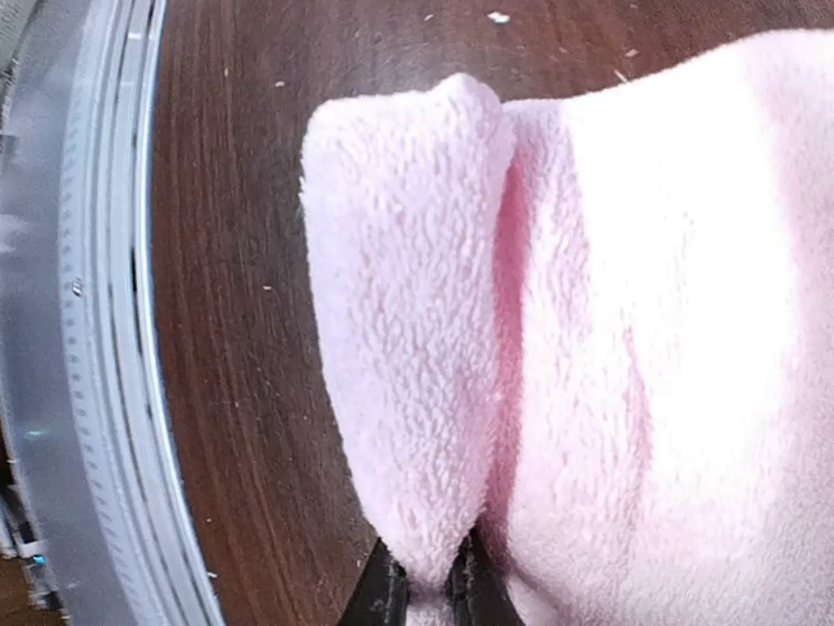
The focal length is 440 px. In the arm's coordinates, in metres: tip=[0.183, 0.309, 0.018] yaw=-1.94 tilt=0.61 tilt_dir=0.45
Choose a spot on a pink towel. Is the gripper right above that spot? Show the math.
Pink towel: at (575, 294)
Where the gripper would land: (452, 525)
Gap right in the picture ≈ 0.031 m
Gap up in the picture ≈ 0.057 m
Picture right, in the arm's axes = (cos(yaw), sin(yaw)) = (cos(-1.94), sin(-1.94)) = (-0.361, -0.933)
Picture up, in the arm's axes = (-sin(yaw), cos(yaw)) = (0.933, -0.361)
Move = gap right * picture right + gap up * picture up = 0.031 * (-0.361, -0.933) + 0.057 * (0.933, -0.361) = (0.042, -0.050) m
Target = tip + move = (0.183, 0.309) + (0.042, -0.050) = (0.225, 0.259) m
Length of the move = sqrt(0.042^2 + (-0.050)^2) = 0.065 m
Lined up (within 0.02 m)? 0.065 >= 0.02, so no
